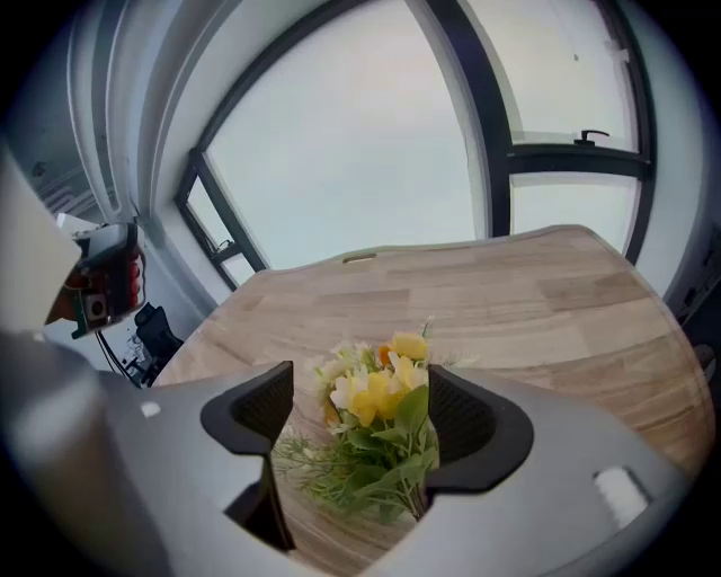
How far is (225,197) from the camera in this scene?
1066 mm

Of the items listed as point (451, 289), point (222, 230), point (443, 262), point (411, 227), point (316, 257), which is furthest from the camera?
point (222, 230)

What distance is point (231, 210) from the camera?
1.122m

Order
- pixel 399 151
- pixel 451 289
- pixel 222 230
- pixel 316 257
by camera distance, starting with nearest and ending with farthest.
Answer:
pixel 451 289 → pixel 399 151 → pixel 316 257 → pixel 222 230

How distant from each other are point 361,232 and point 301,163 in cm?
48.9

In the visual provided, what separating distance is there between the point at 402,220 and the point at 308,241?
0.628m

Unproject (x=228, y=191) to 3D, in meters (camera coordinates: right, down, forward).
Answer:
(-1.034, -0.713, 1.040)

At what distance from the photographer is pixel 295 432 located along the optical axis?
0.575 ft

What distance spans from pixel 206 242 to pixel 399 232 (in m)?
2.143

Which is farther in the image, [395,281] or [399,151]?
[399,151]

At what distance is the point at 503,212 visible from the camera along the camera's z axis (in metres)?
0.506

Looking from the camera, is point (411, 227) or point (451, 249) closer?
point (451, 249)

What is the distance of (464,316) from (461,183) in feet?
2.118

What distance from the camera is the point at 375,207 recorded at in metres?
0.794

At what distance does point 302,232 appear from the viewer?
3.470 feet

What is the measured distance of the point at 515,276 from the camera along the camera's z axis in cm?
24.7

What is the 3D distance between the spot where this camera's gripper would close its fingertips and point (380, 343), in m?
0.160

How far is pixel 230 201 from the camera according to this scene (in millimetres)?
1091

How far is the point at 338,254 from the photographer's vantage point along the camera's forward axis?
1060 millimetres

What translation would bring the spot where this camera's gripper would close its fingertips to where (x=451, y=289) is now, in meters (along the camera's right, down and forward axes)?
(0.172, -0.041, 0.183)

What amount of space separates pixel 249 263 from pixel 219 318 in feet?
2.925

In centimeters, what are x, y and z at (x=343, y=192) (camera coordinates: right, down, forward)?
(-8.8, -45.1, 79.4)

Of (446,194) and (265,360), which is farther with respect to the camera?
(446,194)

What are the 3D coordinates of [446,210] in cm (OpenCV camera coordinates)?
(38.7, -32.5, 68.8)

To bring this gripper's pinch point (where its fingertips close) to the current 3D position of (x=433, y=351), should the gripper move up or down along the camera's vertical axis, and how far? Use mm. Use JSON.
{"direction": "down", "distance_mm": 41}

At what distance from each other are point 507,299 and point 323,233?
960 millimetres

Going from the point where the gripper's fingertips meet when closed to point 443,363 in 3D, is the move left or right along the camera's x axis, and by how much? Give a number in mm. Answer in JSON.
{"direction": "right", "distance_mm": 112}
